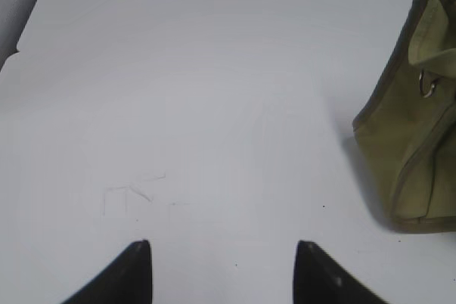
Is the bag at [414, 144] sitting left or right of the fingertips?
right

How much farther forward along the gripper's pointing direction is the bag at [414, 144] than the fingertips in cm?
14.9

